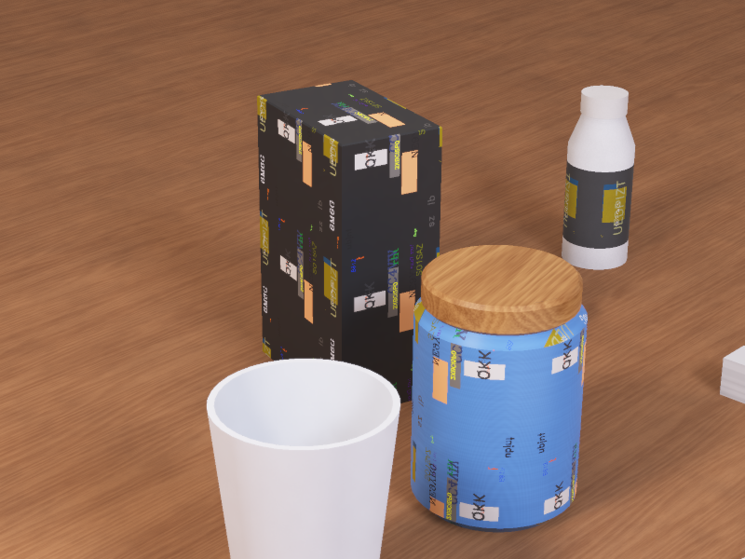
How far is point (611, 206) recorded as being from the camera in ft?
3.554

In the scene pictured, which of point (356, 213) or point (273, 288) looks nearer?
point (356, 213)

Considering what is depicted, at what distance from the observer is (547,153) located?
4.294 ft

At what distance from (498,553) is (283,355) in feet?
0.719

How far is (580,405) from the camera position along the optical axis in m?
0.807

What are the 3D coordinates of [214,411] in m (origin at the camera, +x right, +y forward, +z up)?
(-0.064, 0.683, -0.054)

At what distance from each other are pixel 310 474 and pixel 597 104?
475 millimetres

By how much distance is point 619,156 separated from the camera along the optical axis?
3.513ft

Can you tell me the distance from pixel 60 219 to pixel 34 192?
0.059 meters

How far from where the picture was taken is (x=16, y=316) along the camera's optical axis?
3.376 feet

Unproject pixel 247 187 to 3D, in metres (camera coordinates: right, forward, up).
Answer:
(-0.093, 1.235, 0.068)

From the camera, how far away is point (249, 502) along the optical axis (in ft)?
2.216

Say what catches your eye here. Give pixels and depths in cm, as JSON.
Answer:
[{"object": "box", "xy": [345, 225], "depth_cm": 86.5}, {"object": "jar", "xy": [497, 387], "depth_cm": 77.0}]

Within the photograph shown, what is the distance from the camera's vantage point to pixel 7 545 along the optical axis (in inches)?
31.32

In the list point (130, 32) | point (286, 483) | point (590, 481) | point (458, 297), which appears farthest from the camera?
point (130, 32)

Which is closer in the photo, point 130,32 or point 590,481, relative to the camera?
point 590,481

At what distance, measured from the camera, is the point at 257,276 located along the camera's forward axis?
108.7 cm

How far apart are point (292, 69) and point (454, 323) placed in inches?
30.63
